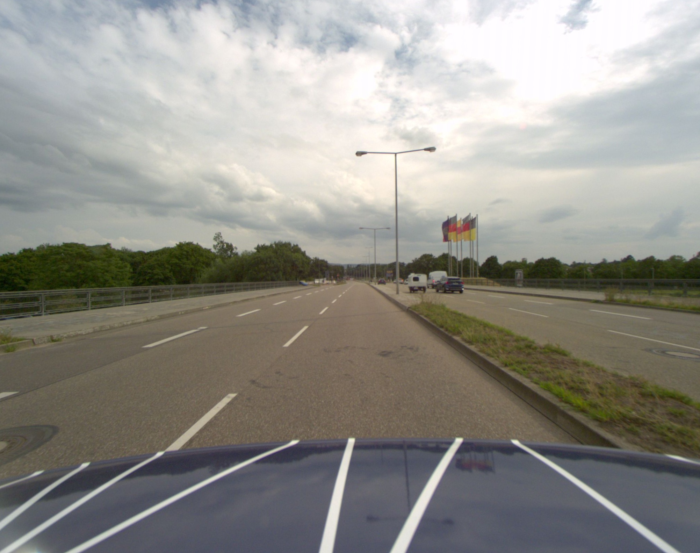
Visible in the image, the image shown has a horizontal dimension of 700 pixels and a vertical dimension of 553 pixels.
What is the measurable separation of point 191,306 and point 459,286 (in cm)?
2107

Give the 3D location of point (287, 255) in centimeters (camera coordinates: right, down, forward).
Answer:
(-1192, -398, 6032)

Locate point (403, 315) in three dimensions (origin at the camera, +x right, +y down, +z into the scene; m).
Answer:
(2.22, 1.62, 13.11)

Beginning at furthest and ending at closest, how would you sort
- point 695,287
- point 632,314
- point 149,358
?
point 695,287
point 632,314
point 149,358

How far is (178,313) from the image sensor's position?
1535 centimetres

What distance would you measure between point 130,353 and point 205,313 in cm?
932

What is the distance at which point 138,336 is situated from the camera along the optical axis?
34.3 ft

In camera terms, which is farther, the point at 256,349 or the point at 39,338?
the point at 39,338

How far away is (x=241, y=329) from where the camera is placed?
10.9m

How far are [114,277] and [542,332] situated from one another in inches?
3563

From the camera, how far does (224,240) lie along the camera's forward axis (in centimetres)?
7437

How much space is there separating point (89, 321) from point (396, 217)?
17881 mm

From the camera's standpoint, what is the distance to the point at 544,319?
12137mm

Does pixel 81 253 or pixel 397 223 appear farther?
pixel 81 253

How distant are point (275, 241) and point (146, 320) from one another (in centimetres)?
5848

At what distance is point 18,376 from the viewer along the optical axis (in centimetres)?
617

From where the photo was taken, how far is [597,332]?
9.44 m

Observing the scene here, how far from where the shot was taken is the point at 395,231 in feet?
73.5

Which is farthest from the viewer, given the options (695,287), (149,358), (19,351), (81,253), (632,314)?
(81,253)

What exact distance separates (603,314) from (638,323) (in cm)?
278

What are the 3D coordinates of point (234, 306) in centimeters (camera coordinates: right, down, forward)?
(-741, 192, 2036)

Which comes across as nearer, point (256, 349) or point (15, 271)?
point (256, 349)

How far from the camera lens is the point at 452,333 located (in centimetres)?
757
